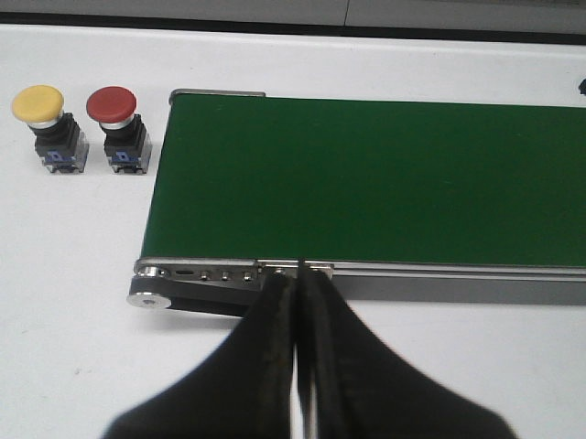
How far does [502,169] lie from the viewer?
1.153 ft

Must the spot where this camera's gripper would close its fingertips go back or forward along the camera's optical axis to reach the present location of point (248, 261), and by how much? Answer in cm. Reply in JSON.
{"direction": "forward", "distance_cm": 18.3}

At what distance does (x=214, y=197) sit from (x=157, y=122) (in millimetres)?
166

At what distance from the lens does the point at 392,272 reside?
1.015 feet

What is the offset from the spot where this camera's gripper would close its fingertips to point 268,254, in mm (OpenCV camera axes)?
(-16, 3, 187)

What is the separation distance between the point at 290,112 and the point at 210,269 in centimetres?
15.0

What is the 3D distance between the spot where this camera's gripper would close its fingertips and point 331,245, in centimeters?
19.5

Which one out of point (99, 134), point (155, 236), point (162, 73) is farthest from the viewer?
point (162, 73)

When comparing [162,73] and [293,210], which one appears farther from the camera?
[162,73]

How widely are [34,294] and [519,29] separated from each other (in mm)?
573

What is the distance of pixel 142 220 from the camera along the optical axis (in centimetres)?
39.1

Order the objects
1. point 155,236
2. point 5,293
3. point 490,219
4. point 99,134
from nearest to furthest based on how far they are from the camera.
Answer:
1. point 155,236
2. point 490,219
3. point 5,293
4. point 99,134

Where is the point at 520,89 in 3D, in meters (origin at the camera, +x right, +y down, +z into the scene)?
(0.249, -0.123, 0.501)

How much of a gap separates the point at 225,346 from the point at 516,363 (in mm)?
336

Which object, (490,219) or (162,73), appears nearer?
(490,219)

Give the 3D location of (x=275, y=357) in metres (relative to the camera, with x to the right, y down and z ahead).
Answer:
(-0.003, 0.025, 0.073)

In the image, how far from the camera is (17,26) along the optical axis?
20.11 inches

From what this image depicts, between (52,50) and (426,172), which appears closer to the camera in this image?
(426,172)

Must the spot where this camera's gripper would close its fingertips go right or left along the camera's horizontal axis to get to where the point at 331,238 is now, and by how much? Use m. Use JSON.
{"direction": "right", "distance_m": 0.027}

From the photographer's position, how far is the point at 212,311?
0.31 metres

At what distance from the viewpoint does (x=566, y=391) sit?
334mm

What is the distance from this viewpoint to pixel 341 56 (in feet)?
1.69

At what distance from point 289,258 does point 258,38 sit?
318 mm

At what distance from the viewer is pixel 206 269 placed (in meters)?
0.30

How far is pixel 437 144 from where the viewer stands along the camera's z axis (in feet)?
1.19

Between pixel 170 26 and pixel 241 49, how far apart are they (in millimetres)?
89

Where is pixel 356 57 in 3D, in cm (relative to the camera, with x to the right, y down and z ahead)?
(7.1, -16.4, 51.6)
